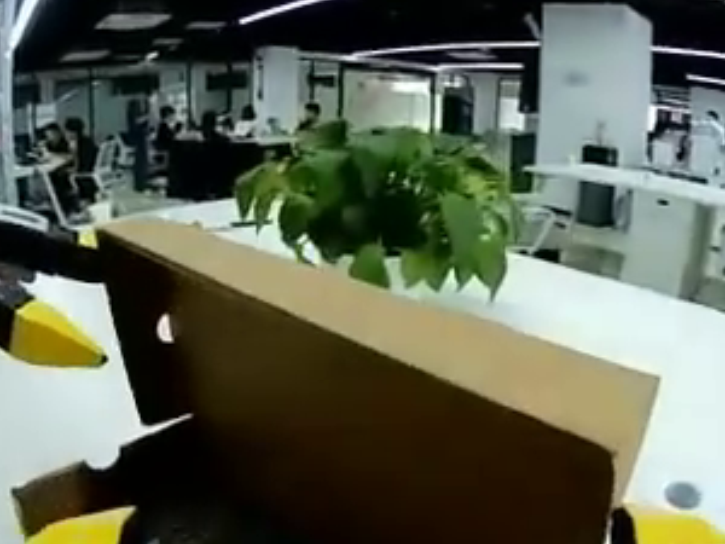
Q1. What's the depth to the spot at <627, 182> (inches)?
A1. 112.1 in.

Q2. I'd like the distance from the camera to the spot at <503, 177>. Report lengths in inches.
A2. 25.1 in.

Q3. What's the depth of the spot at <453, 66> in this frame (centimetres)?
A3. 565.3 cm.

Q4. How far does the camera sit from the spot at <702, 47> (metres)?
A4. 4.635 m.

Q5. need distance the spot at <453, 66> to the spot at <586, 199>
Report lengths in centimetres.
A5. 239.2 cm.

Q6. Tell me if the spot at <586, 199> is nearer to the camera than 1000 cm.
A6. Yep.

